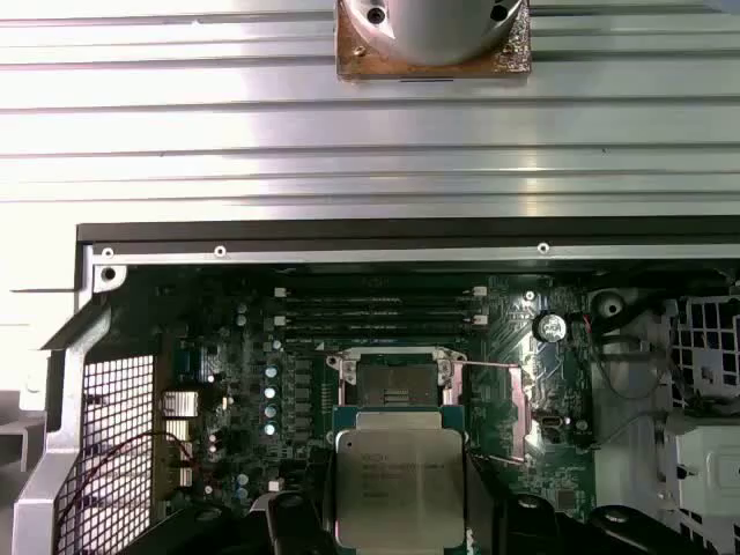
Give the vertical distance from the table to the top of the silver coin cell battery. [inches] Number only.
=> 0.9
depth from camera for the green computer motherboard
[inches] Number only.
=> 13.4
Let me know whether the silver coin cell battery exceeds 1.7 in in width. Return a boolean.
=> False
